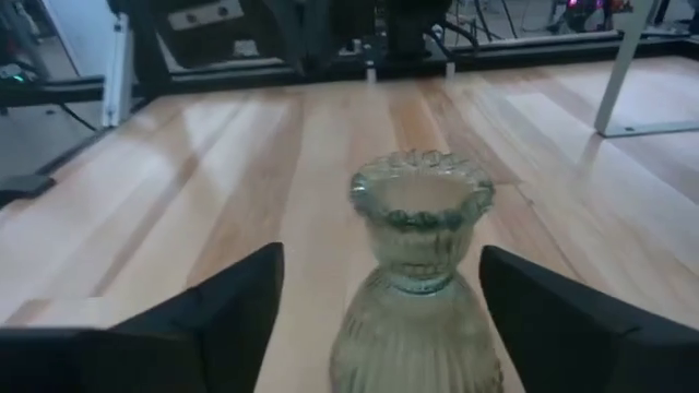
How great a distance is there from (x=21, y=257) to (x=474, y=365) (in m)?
0.277

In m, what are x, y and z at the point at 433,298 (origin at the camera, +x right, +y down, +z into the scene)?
(0.023, 0.028, 0.099)

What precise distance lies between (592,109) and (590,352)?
35.8 cm

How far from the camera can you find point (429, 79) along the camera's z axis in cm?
46.5

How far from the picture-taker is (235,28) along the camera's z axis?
215mm

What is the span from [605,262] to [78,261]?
0.302m

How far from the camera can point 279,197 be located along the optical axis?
26.0 centimetres

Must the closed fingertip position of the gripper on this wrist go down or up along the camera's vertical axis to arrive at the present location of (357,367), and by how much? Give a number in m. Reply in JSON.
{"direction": "down", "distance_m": 0.032}

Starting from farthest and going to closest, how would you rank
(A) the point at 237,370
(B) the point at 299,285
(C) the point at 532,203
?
(C) the point at 532,203
(B) the point at 299,285
(A) the point at 237,370

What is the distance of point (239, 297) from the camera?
0.239 ft

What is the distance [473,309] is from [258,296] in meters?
0.062

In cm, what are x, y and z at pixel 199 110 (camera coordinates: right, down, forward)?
(-18.8, -10.9, 43.8)

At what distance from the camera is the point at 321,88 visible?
46.9 centimetres

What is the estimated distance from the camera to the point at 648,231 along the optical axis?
0.649ft

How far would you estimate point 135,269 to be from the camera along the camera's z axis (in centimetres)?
20.7

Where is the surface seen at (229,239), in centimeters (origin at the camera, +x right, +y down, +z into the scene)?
(-7.6, 2.6, 22.3)

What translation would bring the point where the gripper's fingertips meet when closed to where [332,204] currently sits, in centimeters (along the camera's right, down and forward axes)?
(-2.3, -1.4, 13.7)

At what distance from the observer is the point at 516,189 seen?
243 mm

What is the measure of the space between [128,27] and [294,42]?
380mm

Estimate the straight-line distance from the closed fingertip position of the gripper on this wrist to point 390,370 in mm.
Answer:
31

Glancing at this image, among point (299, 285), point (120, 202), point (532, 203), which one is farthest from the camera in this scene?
point (120, 202)

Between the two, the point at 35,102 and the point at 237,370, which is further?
the point at 35,102

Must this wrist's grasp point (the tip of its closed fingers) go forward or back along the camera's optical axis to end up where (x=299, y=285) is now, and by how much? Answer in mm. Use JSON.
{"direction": "forward", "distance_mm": 78}

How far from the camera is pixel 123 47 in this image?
0.434 metres

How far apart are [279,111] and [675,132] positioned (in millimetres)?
374

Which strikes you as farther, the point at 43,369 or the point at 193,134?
the point at 193,134

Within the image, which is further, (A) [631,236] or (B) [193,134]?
(B) [193,134]
